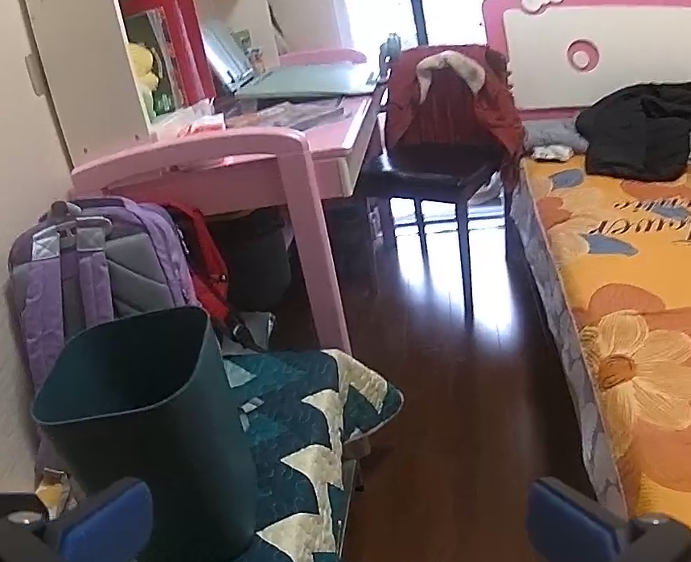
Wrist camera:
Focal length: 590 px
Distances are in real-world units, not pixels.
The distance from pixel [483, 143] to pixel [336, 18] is 2.4 ft.
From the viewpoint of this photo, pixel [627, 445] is 2.6 ft away.
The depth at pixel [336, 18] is 6.9 ft.
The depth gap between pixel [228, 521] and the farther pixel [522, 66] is 4.1 ft.
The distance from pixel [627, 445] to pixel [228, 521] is 1.9 ft.
